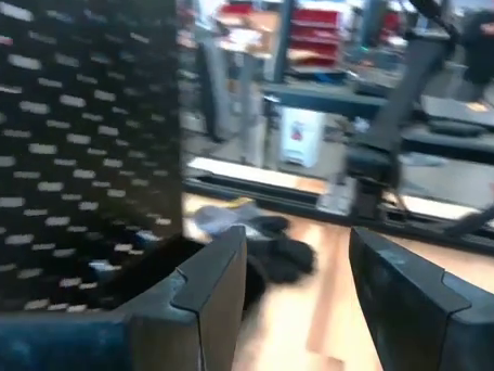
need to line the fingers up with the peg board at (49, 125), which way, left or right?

Left, I think.

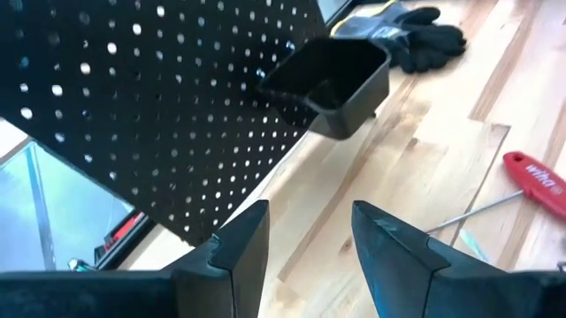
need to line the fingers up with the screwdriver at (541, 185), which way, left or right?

Right, I think.

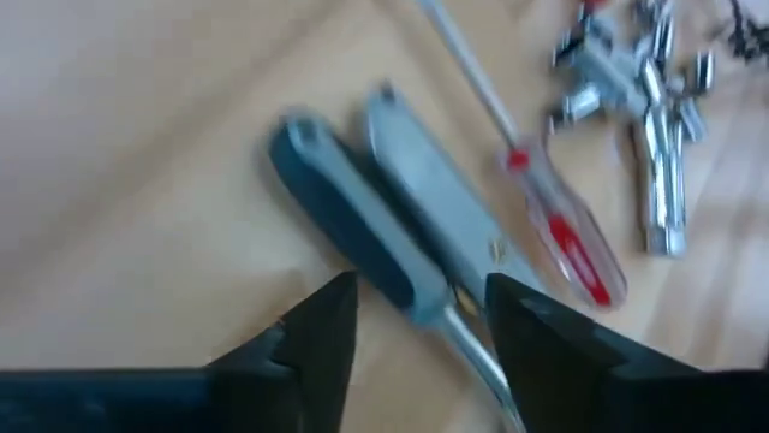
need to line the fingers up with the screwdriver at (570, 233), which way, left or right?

Right, I think.

